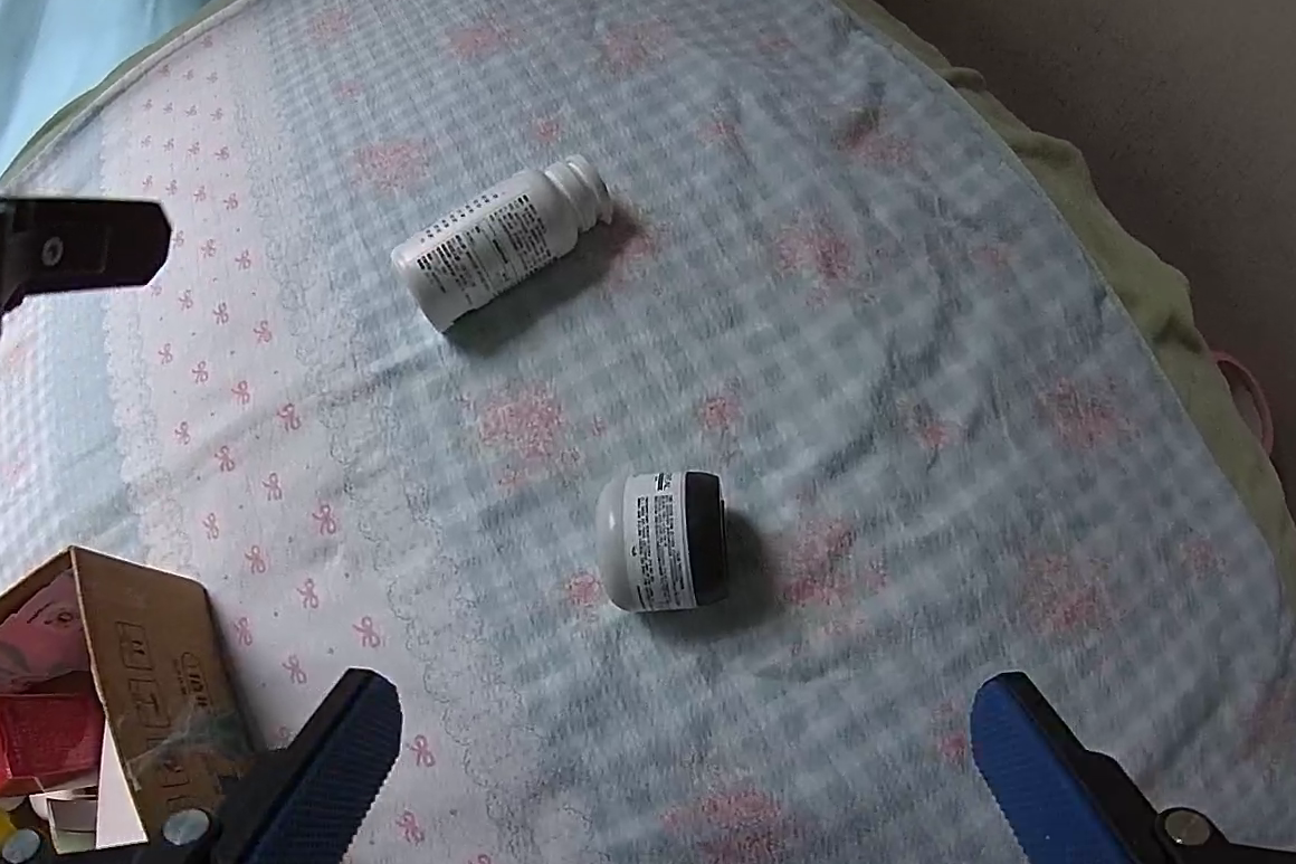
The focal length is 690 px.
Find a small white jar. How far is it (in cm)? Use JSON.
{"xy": [666, 541], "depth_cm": 25.2}
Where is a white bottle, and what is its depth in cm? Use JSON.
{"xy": [502, 248], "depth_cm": 29.8}
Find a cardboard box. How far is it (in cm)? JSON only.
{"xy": [155, 673], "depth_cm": 22.9}
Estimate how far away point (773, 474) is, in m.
0.302
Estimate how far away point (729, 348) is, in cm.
32.0
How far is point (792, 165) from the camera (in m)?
0.340
